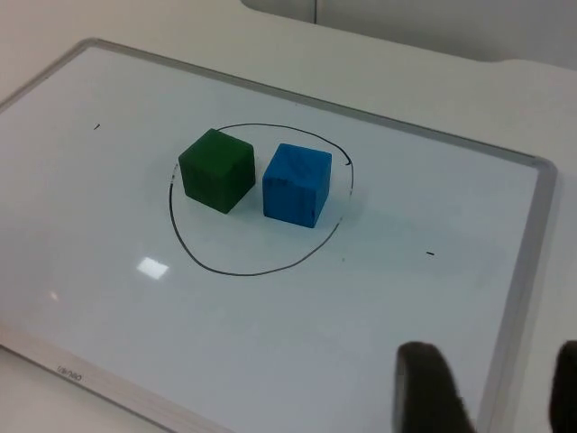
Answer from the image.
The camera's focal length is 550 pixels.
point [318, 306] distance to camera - 44.8 centimeters
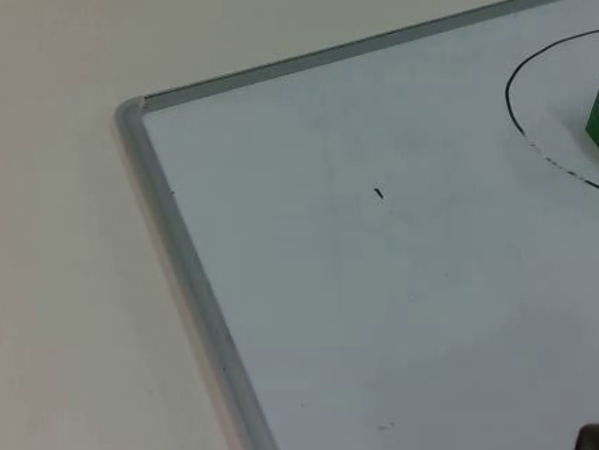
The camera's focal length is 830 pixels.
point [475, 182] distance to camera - 53.1 centimeters
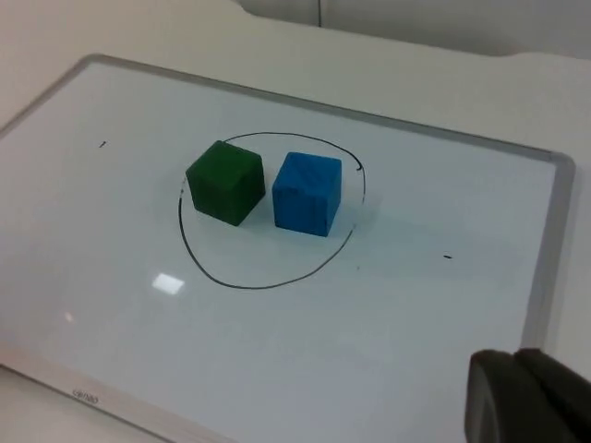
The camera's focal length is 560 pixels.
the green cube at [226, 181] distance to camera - 48.4 centimeters
